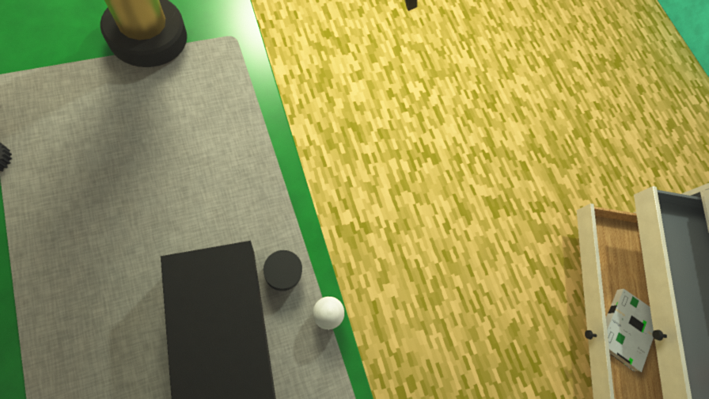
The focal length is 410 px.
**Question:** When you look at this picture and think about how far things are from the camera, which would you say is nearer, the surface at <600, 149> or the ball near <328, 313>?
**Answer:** The ball near <328, 313>

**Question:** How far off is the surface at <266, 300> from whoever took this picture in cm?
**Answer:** 53.1 centimeters

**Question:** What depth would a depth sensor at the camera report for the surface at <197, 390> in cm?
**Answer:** 43.1 centimeters

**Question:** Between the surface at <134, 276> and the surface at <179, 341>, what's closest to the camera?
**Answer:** The surface at <179, 341>

